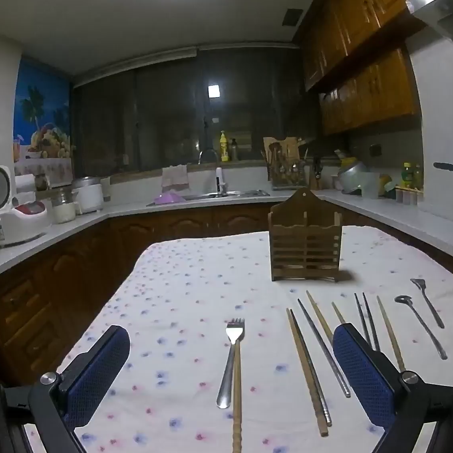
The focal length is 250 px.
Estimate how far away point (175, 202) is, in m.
1.624
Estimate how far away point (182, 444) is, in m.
0.178
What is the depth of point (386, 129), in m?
1.213
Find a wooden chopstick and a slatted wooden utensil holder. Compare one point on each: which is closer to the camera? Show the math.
Wooden chopstick: pixel (322, 422), depth ≈ 18.7 cm
Slatted wooden utensil holder: pixel (304, 226), depth ≈ 45.3 cm
Compare the depths: 18.7 < 45.3
Answer: wooden chopstick
